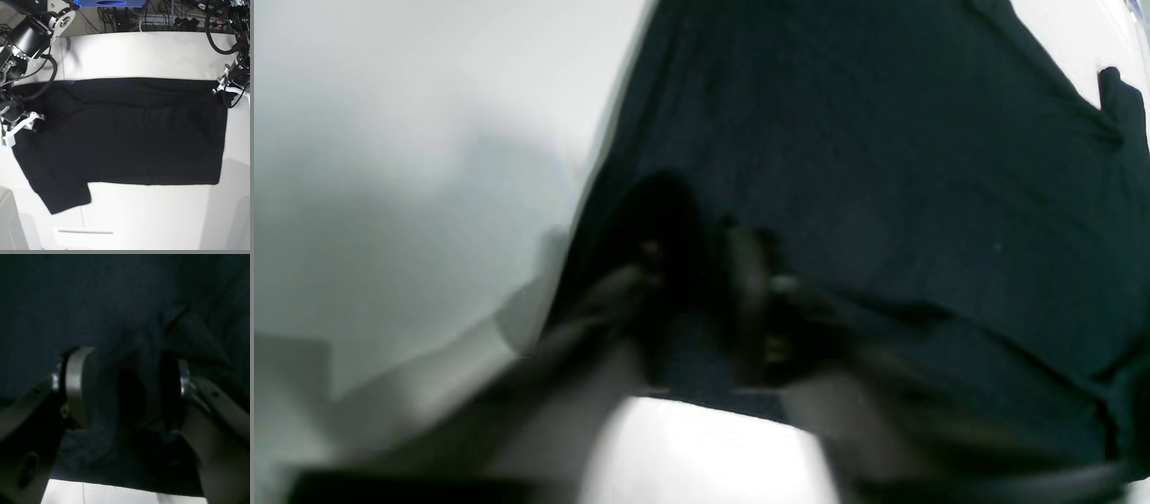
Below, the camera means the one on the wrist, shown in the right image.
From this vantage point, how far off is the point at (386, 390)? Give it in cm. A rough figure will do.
Roughly 12 cm.
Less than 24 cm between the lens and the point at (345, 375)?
yep
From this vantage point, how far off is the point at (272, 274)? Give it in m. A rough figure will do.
0.11 m, roughly.
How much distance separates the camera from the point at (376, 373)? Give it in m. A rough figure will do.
It's about 0.11 m away.
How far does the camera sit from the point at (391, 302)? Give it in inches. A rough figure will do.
It's 5 in away.
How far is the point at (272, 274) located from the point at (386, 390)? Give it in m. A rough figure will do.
That's roughly 0.04 m.
